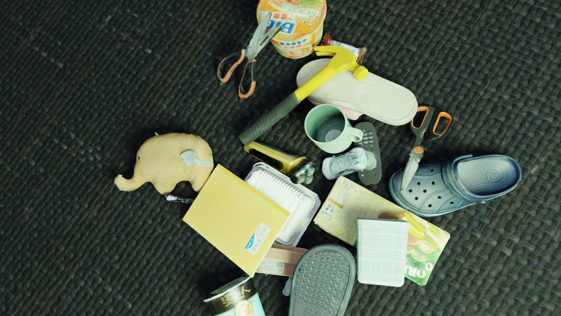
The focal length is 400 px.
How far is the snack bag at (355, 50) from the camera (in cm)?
91.4
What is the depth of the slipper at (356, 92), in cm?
87.1
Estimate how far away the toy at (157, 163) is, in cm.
89.3
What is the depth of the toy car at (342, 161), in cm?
84.5
